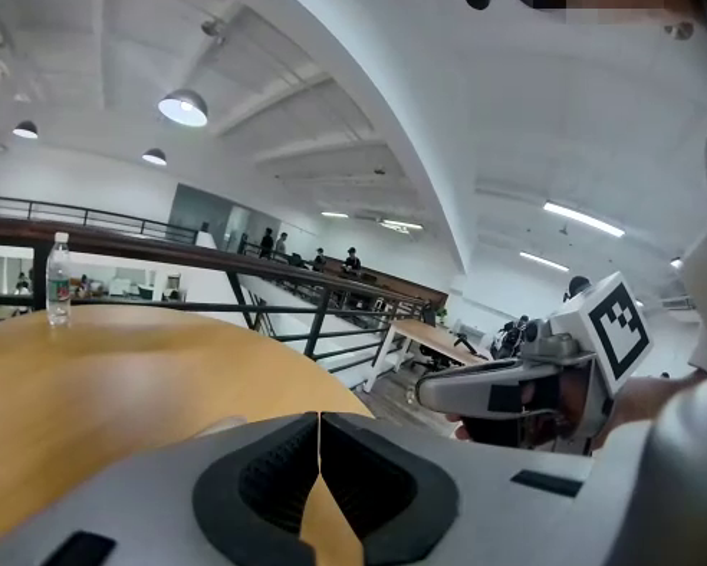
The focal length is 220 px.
> Work out how far the spot at pixel (461, 211) is from the camera's viewpoint. Report lengths in feet.
12
> Work out how far the spot at pixel (395, 167) is from the camera's viewpoint. Report lengths in feet.
14
> Work out how far the spot at pixel (418, 142) is from the camera's viewpoint. Report lengths in feet.
5
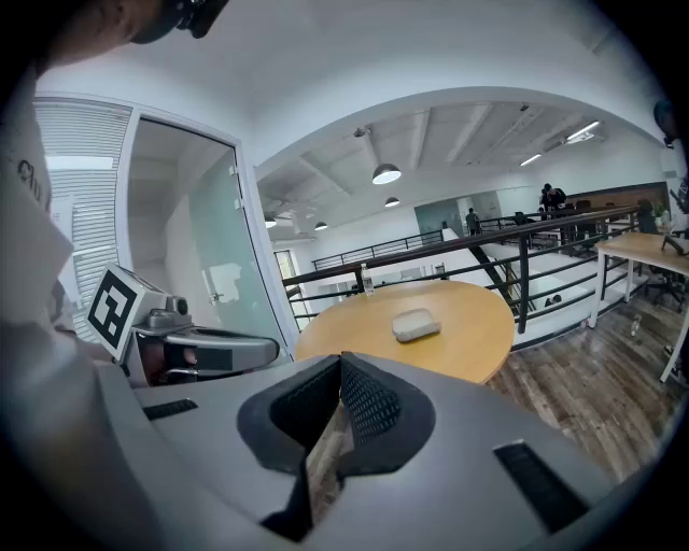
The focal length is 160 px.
> Work out how far the spot at pixel (266, 158) is from the camera's viewpoint. Report lengths in feet.
4
> Work out how far the spot at pixel (375, 206) is from the camera's viewpoint. Report lengths in feet.
20
> Work out how far the spot at pixel (276, 166) is from the camera's viewpoint. Report lengths in feet.
5
